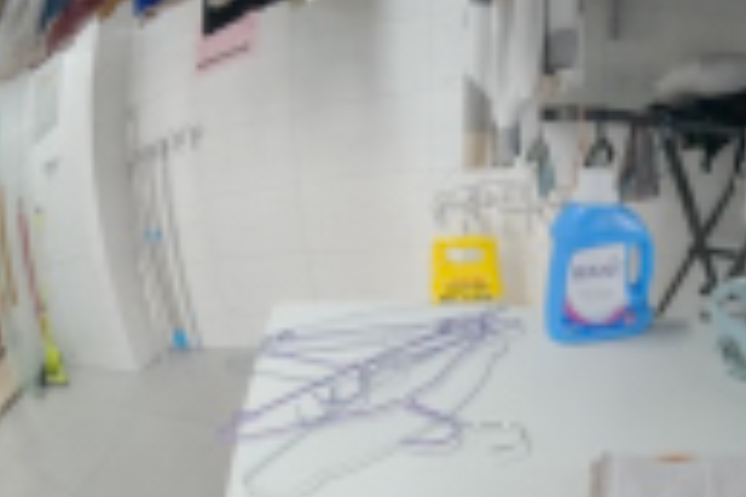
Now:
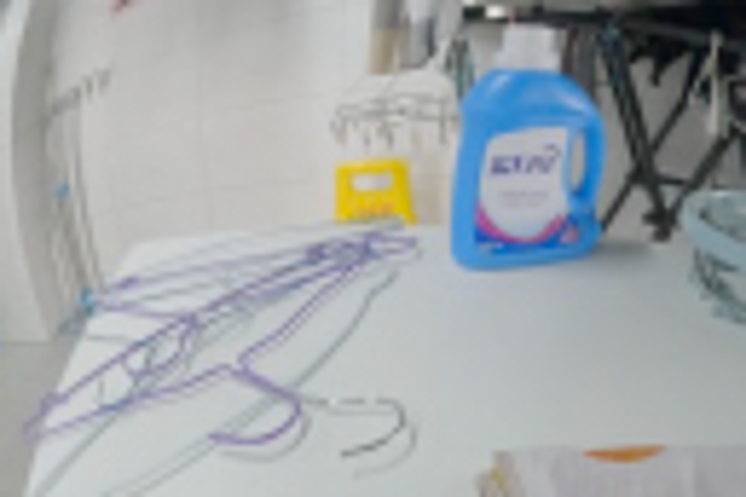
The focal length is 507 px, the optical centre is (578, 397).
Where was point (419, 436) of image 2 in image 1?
[533, 446]
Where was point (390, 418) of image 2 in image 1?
[514, 434]
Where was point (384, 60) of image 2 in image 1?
[477, 158]
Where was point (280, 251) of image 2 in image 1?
[417, 323]
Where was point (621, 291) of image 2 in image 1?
[665, 359]
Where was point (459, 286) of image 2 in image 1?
[554, 355]
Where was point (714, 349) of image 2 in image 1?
[724, 398]
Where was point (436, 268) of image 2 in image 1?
[536, 341]
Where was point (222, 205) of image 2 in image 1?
[321, 266]
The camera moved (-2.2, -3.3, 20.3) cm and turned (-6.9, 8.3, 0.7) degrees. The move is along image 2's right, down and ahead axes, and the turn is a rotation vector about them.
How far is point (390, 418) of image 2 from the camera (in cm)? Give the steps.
Match in image 1: (514, 434)
Lens distortion: too large to triangulate
Depth: about 28.7 cm
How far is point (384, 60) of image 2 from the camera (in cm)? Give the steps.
Match in image 1: (477, 158)
Lens distortion: too large to triangulate
Depth: about 73.0 cm
